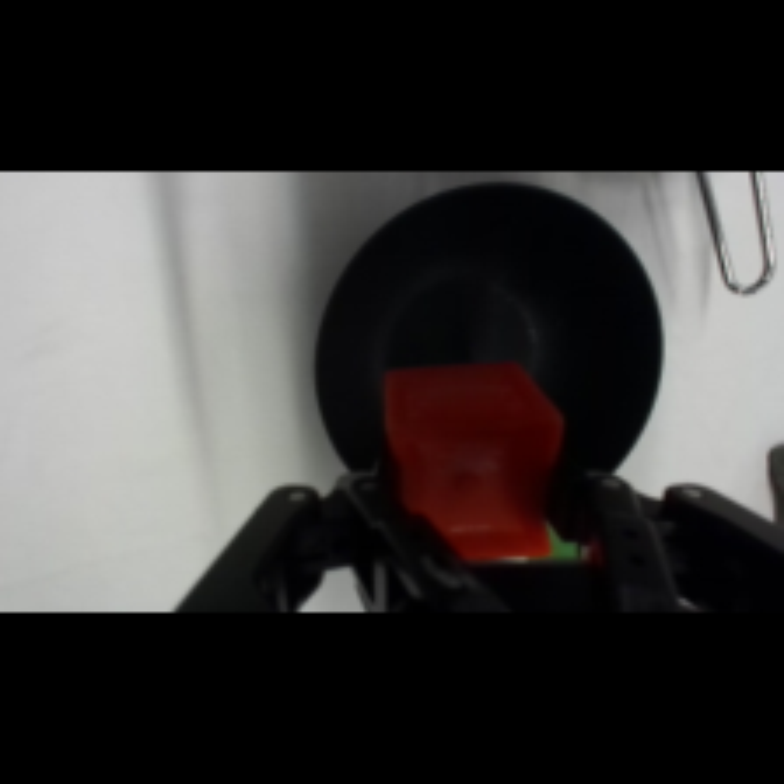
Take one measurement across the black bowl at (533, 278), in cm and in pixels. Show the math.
Physical size ≈ 16.9 cm
Edges: (324, 325), (660, 330)
Size in pixels = sqrt((660 - 324)^2 + (330 - 325)^2) = 336 px
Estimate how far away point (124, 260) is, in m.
0.25
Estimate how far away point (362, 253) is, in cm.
19.7
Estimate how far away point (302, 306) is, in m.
0.26
